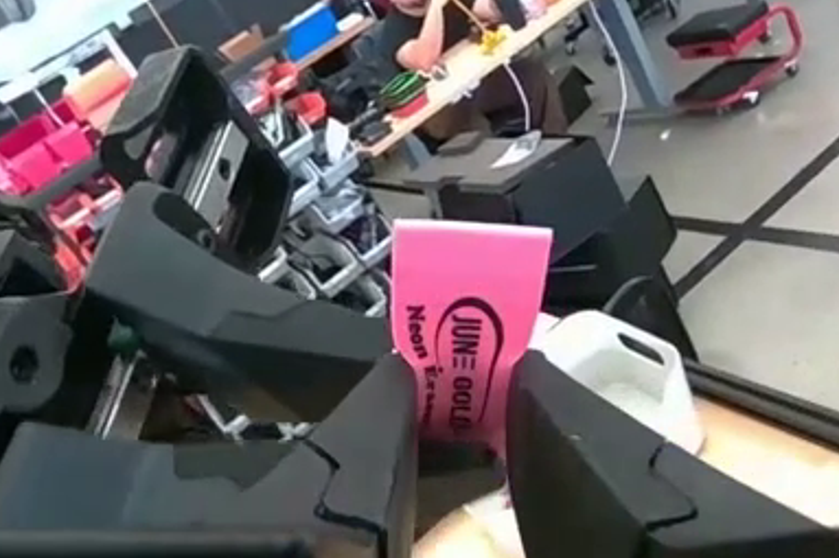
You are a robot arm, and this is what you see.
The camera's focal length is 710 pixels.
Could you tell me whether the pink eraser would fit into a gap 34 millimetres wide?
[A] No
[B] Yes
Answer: B
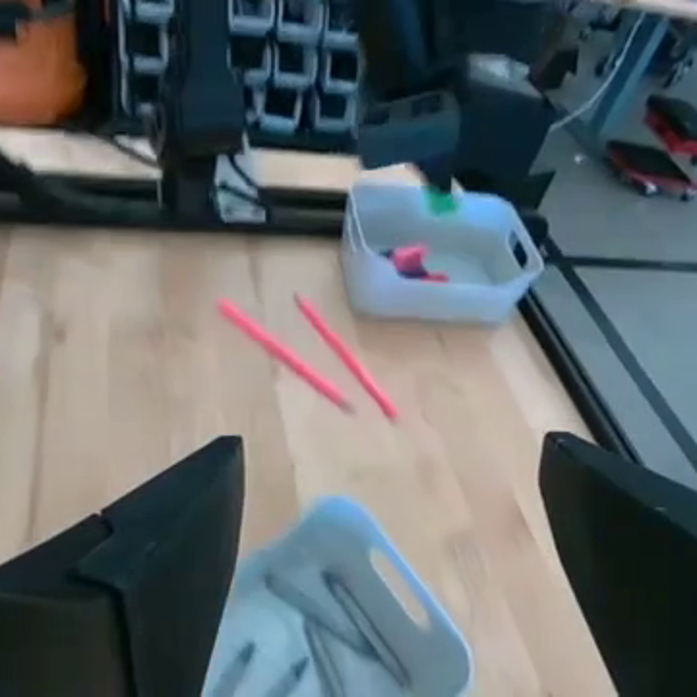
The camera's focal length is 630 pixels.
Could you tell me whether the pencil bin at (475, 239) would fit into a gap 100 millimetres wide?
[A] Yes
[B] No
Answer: B
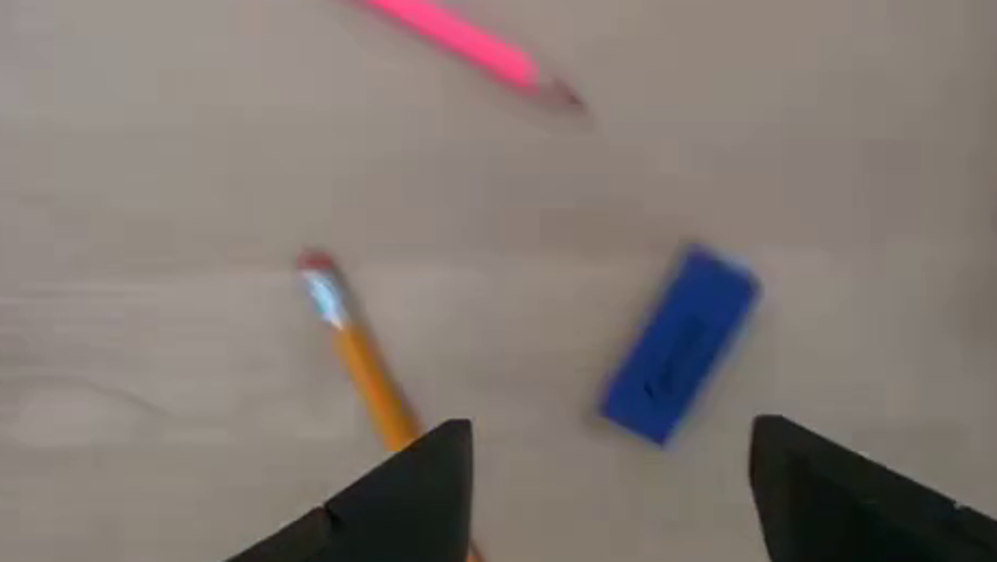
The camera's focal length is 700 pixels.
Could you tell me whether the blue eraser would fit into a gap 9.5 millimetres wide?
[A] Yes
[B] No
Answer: B
